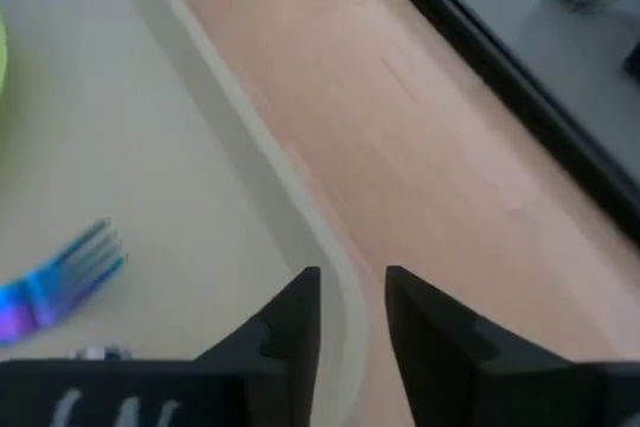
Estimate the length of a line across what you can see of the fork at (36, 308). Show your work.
True size ≈ 2.0 cm
Edges: (18, 279), (48, 328)
Apparent size = √((48 − 18)² + (328 − 279)²) = 57 px
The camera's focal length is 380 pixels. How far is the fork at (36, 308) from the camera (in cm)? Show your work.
Depth = focal length × true size ÷ apparent size = 380 × 2.0 ÷ 57 = 13.3 cm
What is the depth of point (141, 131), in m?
0.187
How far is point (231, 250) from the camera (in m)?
0.159
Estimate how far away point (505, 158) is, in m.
0.227
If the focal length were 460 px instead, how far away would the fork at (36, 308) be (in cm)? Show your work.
Depth = focal length × true size ÷ apparent size = 460 × 2.0 ÷ 57 = 16.1 cm
